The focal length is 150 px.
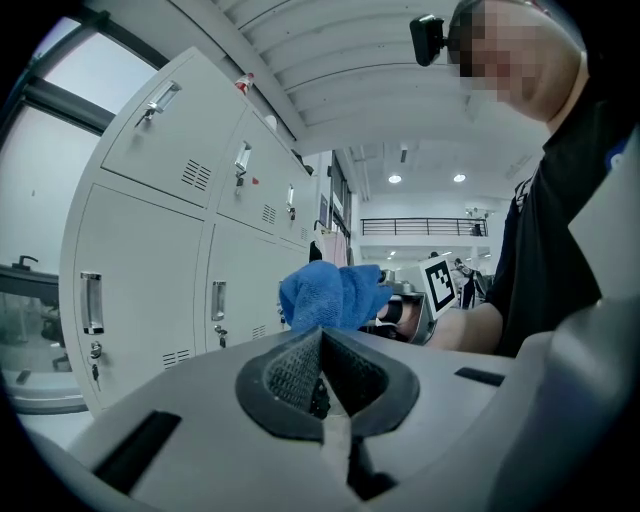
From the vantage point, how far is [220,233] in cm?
36.3

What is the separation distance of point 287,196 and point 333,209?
9.603ft

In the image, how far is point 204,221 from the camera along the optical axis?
0.317m

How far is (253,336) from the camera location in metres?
0.462

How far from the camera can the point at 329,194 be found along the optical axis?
8.138 feet

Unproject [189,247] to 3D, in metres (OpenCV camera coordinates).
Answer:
(-0.302, -0.017, 0.284)

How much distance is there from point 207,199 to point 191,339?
0.350 m

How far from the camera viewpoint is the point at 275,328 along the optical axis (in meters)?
0.582

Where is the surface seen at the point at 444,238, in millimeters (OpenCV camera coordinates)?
(4160, -545, 4220)

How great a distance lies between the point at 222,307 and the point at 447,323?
1.597ft

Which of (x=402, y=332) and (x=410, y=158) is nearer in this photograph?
(x=402, y=332)

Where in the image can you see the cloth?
(328, 295)

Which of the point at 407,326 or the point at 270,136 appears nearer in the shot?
the point at 407,326

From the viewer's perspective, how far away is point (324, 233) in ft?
5.058

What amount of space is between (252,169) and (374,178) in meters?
5.172

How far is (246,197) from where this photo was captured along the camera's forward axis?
44.0cm

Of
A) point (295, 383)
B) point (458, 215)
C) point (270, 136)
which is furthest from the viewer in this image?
point (458, 215)

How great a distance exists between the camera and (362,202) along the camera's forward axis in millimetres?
5137
